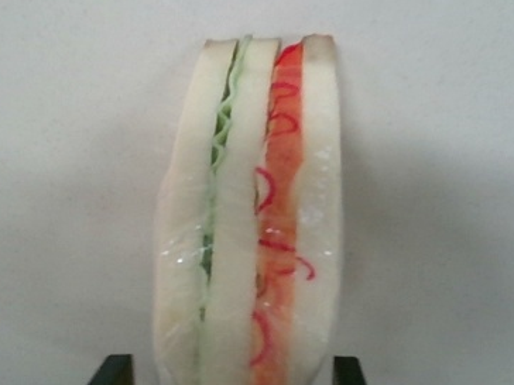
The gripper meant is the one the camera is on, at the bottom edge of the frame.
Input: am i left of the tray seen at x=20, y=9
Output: no
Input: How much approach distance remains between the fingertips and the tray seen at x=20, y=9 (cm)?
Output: ~5.2 centimeters
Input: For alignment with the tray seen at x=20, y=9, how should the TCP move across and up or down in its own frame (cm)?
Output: left by 7.9 centimeters; up by 11.5 centimeters
